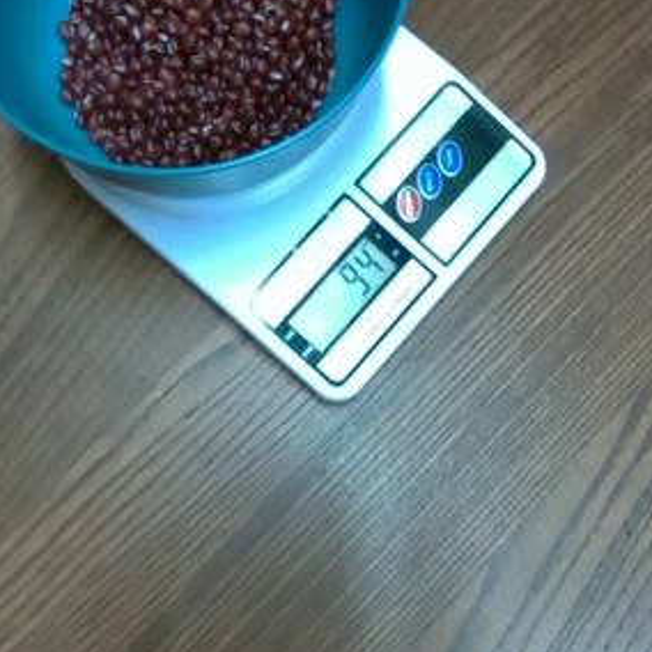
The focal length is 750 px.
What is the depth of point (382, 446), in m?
0.34
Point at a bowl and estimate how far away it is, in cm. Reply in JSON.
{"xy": [17, 44], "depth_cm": 28.8}
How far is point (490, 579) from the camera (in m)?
0.33
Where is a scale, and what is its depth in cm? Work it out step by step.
Pixel: (329, 251)
Edge pixels: (202, 291), (423, 44)
Size in the image = √((423 - 202)² + (291 - 44)²) = 331 px
Real size ≈ 15.1 cm
Distance from the camera = focal length · real size / size in the image = 750 · 15.1 / 331 = 34.2 cm
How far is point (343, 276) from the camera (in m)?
0.33
